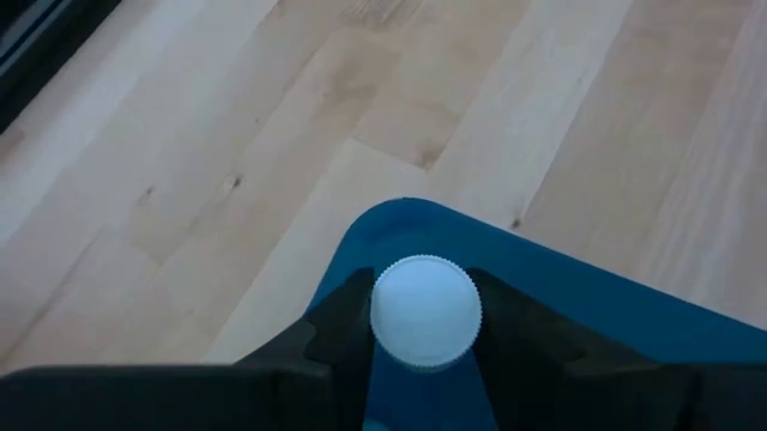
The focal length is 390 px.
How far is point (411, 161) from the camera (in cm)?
18.6
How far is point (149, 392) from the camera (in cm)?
3.6
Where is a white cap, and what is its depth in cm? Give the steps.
Location: (424, 303)
Edge pixels: (385, 271), (465, 351)
Size in the image = sqrt((465 - 385)^2 + (351 - 271)^2) = 113 px
Real size: about 2.5 cm
Depth = focal length * real size / size in the image = 390 * 2.5 / 113 = 8.6 cm
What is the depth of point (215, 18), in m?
0.241
